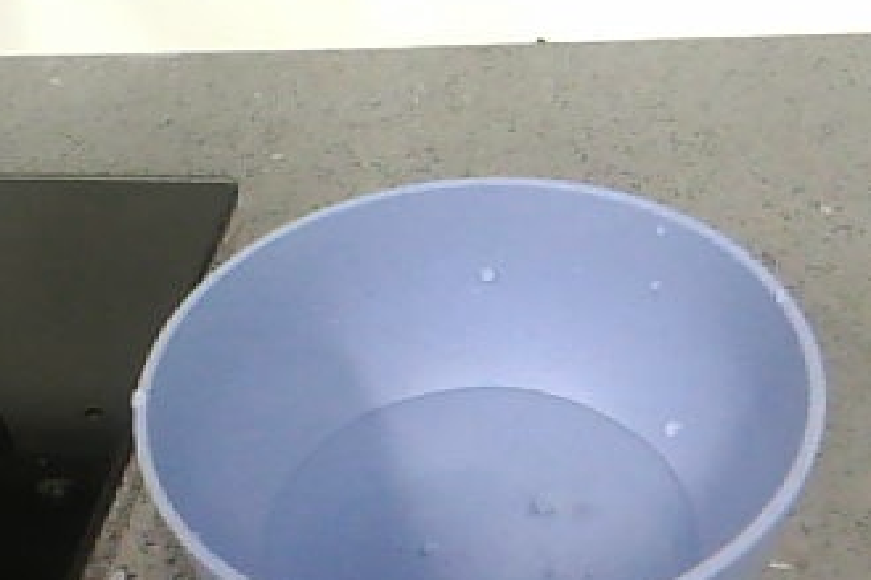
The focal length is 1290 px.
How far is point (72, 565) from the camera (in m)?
0.351
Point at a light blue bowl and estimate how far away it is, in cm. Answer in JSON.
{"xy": [483, 433], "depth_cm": 34.3}
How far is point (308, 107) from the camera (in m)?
0.511
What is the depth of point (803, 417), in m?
0.259
